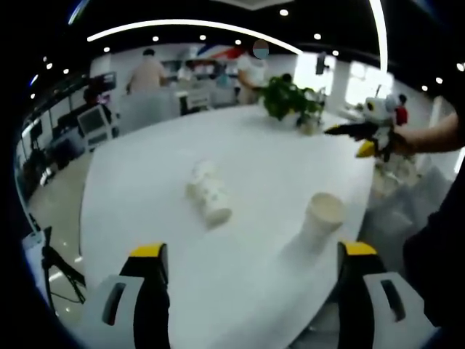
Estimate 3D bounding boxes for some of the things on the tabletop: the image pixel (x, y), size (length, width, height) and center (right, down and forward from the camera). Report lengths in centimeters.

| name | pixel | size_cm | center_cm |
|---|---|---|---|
| white paper cup | [324, 213] | [6.6, 6.1, 10.4] | [15.8, 9.9, 24.6] |
| white paper cup | [210, 193] | [11.4, 6.6, 6.2] | [-4.9, 5.7, 33.8] |

